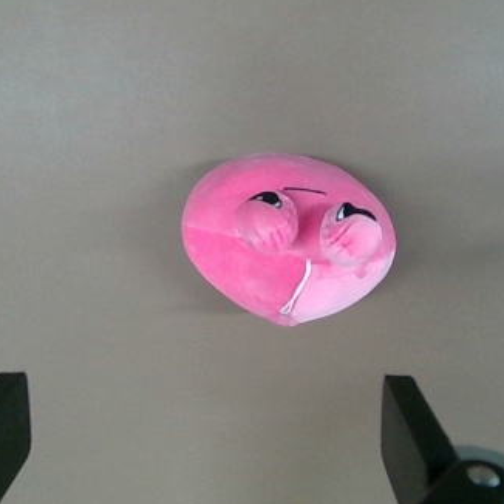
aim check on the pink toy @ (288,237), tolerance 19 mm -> Nope.
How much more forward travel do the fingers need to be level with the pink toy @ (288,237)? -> Around 260 mm.
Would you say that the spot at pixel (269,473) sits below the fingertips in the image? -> Yep.
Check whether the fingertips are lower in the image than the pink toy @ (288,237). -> Yep.
